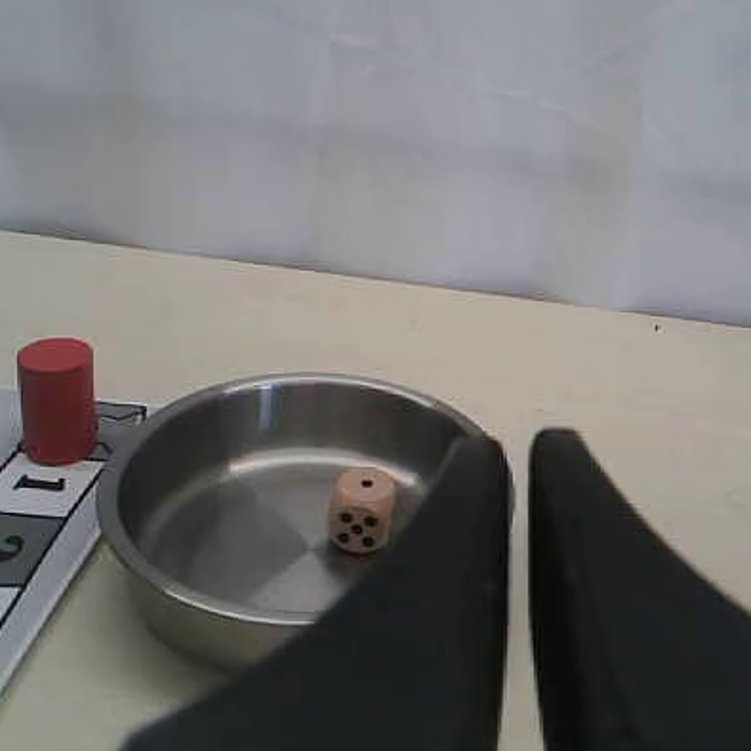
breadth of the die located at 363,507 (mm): 29
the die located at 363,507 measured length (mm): 40
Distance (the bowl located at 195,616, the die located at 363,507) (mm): 100
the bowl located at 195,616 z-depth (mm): 341
